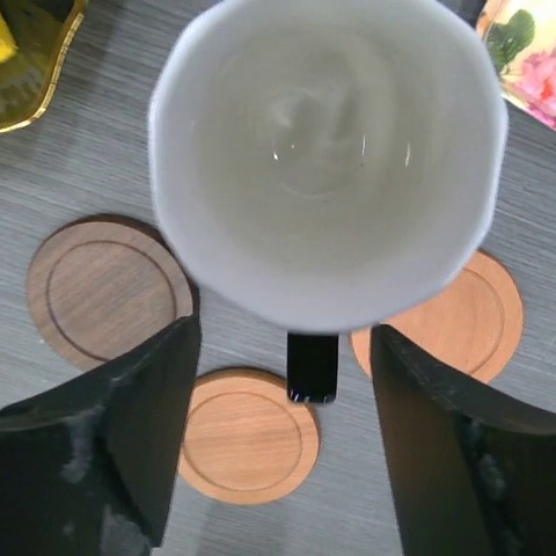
**Question:** left or right of the jaws: the wooden coaster at (251, 443)
**Answer:** Left

**Question:** How much does the wrist need to advance for the fingertips to be even with the wooden coaster at (251, 443)?
**Answer:** 1.2 centimetres

**Question:** How far are the fingers' ends from the darker coaster at (108, 286)?
**Answer:** 12.6 centimetres

